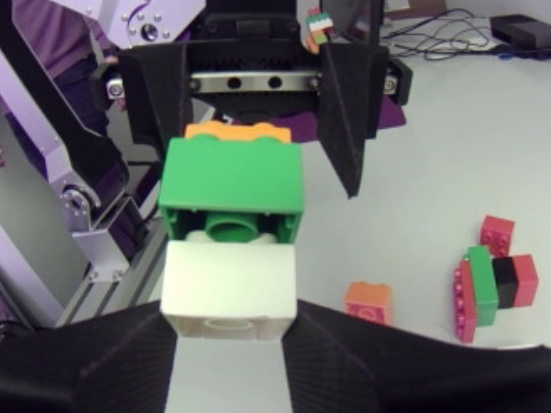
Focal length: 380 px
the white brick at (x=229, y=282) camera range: 9.6 cm.
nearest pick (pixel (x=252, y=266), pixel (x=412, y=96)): Pixel (x=252, y=266).
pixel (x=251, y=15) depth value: 17.7 cm.
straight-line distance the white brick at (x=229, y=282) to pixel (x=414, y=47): 99.8 cm.
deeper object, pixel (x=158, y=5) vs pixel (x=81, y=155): Pixel (x=81, y=155).
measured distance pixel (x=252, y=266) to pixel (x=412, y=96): 67.2 cm.
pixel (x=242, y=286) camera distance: 9.6 cm.
